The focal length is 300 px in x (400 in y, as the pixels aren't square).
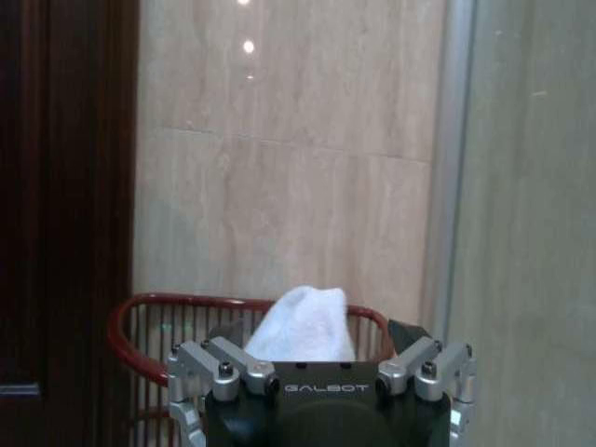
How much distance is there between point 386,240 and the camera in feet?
1.76

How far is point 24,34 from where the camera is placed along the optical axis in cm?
51.9

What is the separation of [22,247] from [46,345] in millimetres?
145

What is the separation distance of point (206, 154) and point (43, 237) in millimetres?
333

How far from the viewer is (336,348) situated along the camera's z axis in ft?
1.15

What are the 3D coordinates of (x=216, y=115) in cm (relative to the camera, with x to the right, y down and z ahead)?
(-14.0, -14.2, 49.5)

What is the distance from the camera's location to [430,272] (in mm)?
517

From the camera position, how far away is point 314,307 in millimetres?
389

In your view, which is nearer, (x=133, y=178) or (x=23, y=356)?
(x=133, y=178)

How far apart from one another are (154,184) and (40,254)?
26.0 cm

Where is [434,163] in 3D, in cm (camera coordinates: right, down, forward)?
(23.4, -8.7, 52.8)

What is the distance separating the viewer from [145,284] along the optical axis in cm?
49.9

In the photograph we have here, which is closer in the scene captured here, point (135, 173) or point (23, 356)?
point (135, 173)

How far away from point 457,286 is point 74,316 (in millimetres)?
689

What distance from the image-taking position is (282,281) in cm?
52.2

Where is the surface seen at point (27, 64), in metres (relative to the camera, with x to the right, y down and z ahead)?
(-0.481, -0.217, 0.523)

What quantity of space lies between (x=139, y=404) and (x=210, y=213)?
0.840 ft

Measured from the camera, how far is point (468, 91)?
1.592 feet

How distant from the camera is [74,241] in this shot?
1.774 ft

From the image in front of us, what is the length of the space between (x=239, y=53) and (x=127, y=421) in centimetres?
48.5
